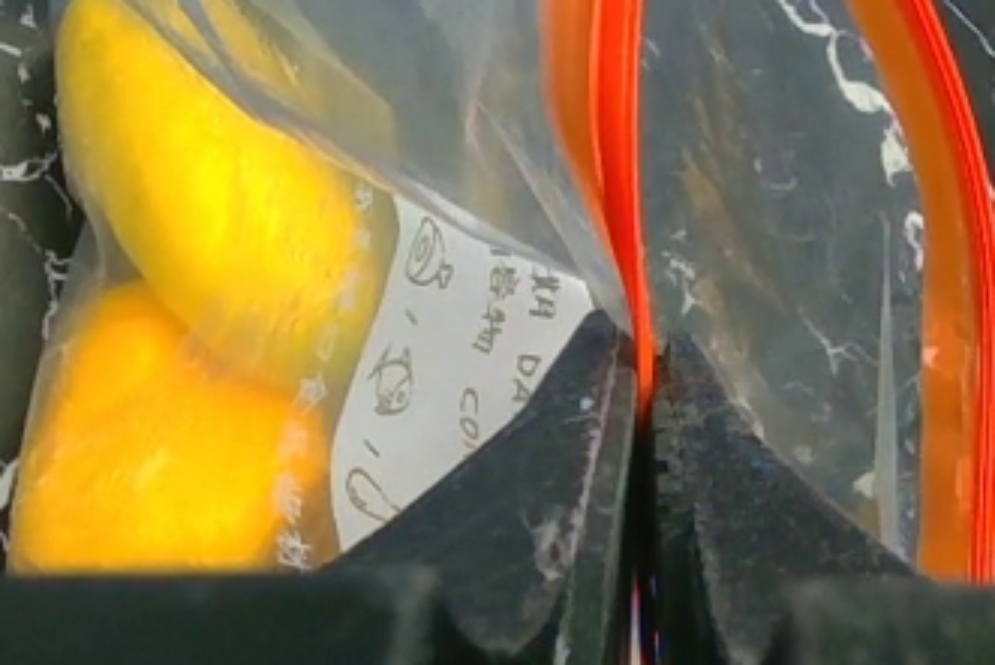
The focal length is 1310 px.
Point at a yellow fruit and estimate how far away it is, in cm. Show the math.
Location: (172, 446)
Edges: (31, 427), (323, 427)
Size in pixels = 323 - 31 = 292 px
Actual size ≈ 6.8 cm
Depth = focal length × actual size / size in pixels = 1310 × 6.8 / 292 = 30.5 cm
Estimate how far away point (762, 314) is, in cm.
47.0
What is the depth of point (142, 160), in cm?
29.5
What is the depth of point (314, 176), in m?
0.301
